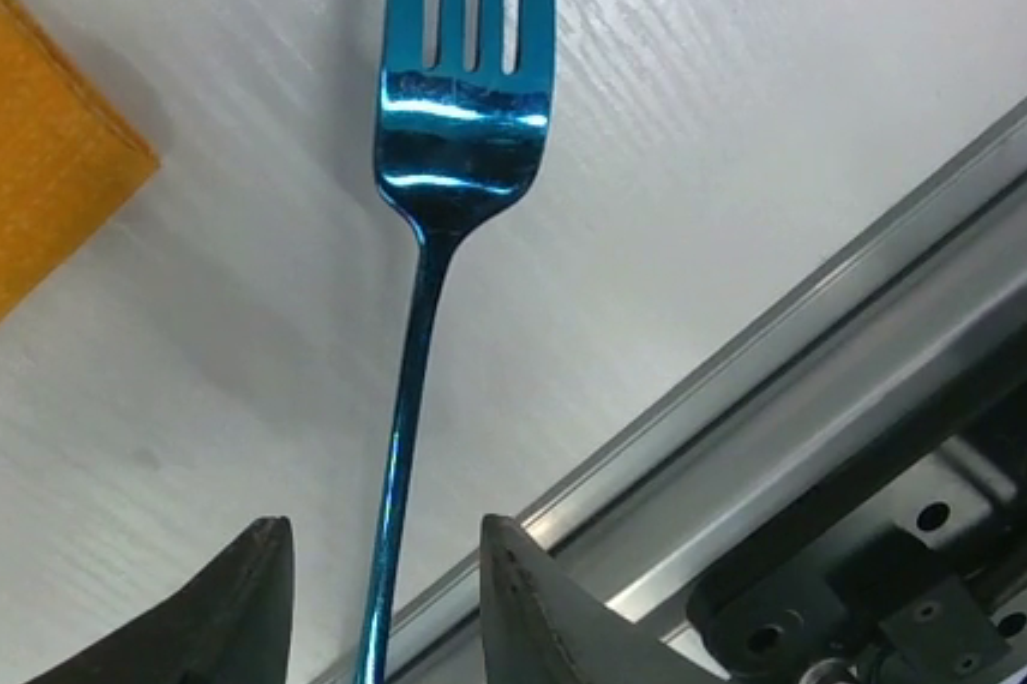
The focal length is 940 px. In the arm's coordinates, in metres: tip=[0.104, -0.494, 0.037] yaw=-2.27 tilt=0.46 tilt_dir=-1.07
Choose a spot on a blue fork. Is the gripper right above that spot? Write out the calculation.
Blue fork: pixel (457, 128)
Spot straight below the gripper: (374, 513)
Error right in the picture ~ 0.011 m
Error up in the picture ~ 0.062 m
Picture right, in the arm's axes = (cos(yaw), sin(yaw)) = (cos(-2.27), sin(-2.27)) = (-0.644, -0.765)
Picture up, in the arm's axes = (-sin(yaw), cos(yaw)) = (0.765, -0.644)
Move = error right * picture right + error up * picture up = 0.011 * (-0.644, -0.765) + 0.062 * (0.765, -0.644) = (0.040, -0.048) m
Target = tip + move = (0.104, -0.494) + (0.040, -0.048) = (0.144, -0.542) m
Length of the move = sqrt(0.040**2 + (-0.048)**2) = 0.062 m
Lined up (within 0.02 m)? 0.062 >= 0.02, so no
